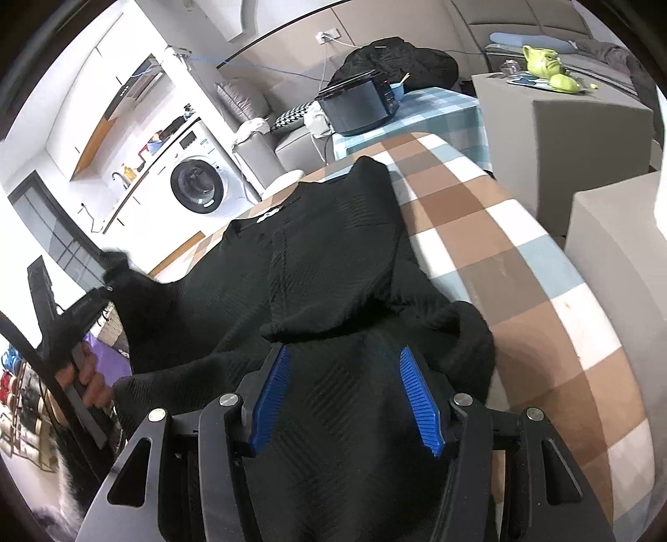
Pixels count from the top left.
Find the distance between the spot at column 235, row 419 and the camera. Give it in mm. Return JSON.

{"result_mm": 69}

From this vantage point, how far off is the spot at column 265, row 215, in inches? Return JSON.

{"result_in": 18.8}

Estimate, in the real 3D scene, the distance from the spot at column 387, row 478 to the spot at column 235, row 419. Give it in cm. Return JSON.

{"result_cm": 11.6}

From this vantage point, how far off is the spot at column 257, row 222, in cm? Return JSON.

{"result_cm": 47.5}

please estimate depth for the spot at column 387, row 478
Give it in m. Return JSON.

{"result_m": 0.126}

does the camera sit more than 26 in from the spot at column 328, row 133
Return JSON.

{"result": true}

